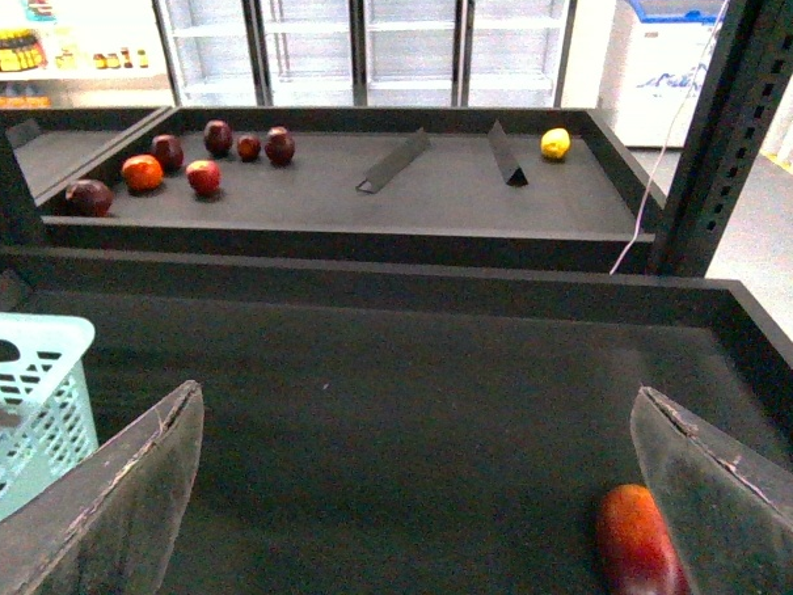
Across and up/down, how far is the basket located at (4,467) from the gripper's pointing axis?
left: 29.5 cm; down: 25.2 cm
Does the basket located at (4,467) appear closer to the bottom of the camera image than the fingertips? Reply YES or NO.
YES
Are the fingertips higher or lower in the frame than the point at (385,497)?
higher
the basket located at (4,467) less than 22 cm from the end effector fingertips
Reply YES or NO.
NO
